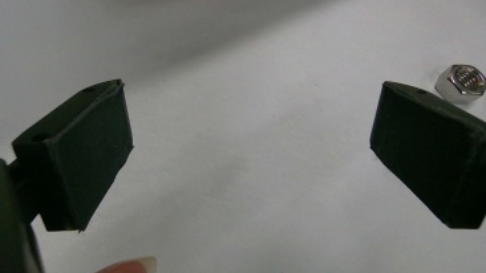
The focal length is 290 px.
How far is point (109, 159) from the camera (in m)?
0.087
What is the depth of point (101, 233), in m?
0.135
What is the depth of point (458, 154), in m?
0.065
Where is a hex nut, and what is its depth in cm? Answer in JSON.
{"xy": [461, 85], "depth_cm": 16.5}
